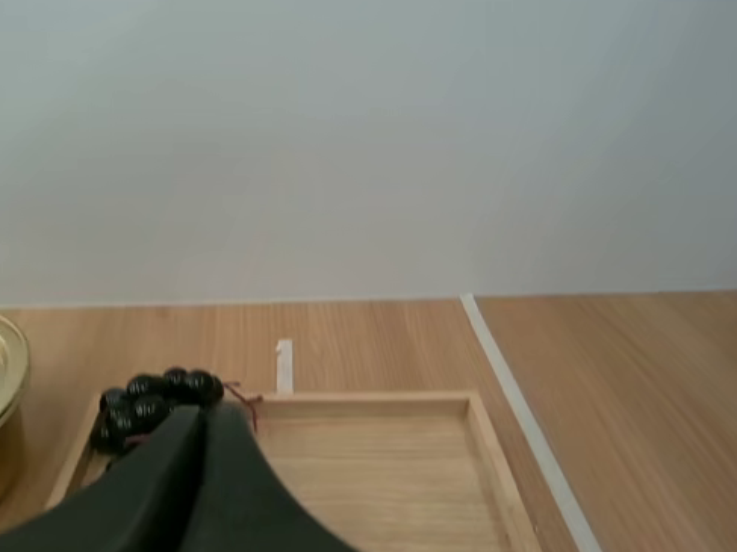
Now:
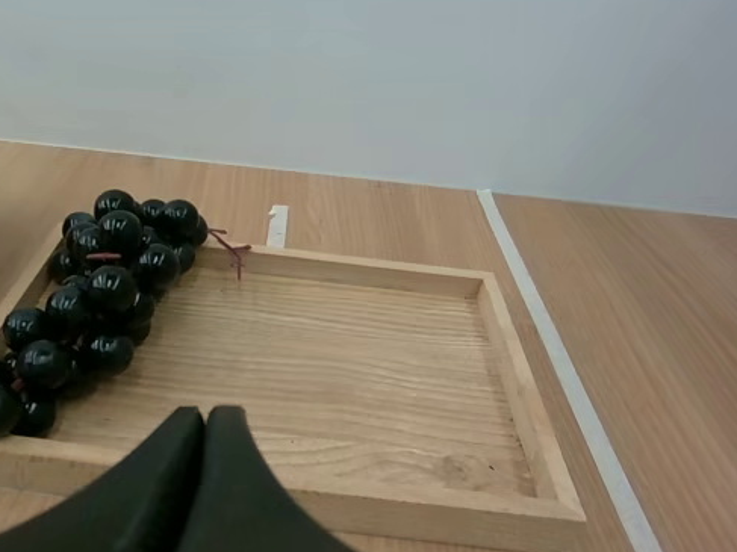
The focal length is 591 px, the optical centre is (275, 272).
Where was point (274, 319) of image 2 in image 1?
[290, 463]
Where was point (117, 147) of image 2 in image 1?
[135, 301]
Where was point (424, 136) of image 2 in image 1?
[405, 259]
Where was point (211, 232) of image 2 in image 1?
[226, 386]
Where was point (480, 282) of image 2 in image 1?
[466, 401]
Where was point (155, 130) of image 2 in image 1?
[166, 284]
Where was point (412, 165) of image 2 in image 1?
[398, 284]
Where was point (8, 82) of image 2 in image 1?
[35, 260]
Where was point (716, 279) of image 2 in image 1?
[687, 359]
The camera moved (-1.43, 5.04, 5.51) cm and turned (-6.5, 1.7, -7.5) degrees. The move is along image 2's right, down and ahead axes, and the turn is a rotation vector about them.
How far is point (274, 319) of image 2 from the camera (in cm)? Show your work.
Match in image 1: (290, 463)
Lens distortion: small
With the camera's turn undone = (290, 463) rotated by (6.5, -1.7, 7.5) degrees = (252, 391)
Disparity in y = 391 - 319 = 72 px
Pixels from centre = 391 - 272 = 119 px
Depth = (focal length * move down - pixels from centre * move ahead) / disparity = (591 * 5.04 - 119 * 5.51) / 72 = (2978.64 - 655.69) / 72 = 2322.95 / 72 = 32.3 cm
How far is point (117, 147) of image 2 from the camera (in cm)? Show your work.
Match in image 1: (135, 301)
Lens distortion: small
With the camera's turn undone = (135, 301) rotated by (6.5, -1.7, 7.5) degrees = (118, 214)
Disparity in y = 214 - 147 = 67 px
Pixels from centre = 214 - 272 = -58 px
Depth = (focal length * move down - pixels from centre * move ahead) / disparity = (591 * 5.04 - (-58) * 5.51) / 67 = (2978.64 - (-319.58)) / 67 = 3298.22 / 67 = 49.2 cm
